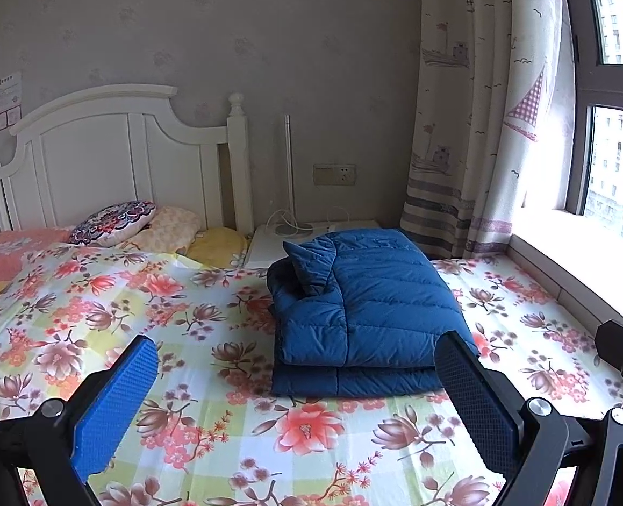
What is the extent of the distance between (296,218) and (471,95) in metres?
0.873

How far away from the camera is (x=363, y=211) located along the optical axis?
1.453m

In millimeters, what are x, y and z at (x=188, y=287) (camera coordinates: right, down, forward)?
(-253, 73, 654)

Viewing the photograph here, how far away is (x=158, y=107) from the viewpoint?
46.83 inches

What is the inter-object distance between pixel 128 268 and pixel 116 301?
0.386ft

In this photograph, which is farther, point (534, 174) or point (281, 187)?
point (281, 187)

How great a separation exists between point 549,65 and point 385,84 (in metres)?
0.790

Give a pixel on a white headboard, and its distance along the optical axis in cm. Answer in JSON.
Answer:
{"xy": [117, 158], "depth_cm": 126.1}

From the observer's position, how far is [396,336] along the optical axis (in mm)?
366

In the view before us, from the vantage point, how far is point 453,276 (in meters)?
0.696

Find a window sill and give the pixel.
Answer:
(617, 277)

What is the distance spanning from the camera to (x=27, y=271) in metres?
0.580

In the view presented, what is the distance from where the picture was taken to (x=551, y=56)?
0.511 metres

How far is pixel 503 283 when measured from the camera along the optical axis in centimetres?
64.7

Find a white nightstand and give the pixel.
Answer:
(289, 239)

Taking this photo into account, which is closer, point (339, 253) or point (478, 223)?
point (339, 253)

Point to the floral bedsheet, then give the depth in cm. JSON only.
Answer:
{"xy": [241, 449], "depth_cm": 32.4}

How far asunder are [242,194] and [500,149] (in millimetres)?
1009

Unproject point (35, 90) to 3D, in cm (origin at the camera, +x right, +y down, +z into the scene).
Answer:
(-139.4, -82.7, 109.4)

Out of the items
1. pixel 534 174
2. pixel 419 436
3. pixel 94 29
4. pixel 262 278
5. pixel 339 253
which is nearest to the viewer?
pixel 419 436

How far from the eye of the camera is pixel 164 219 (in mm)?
1223
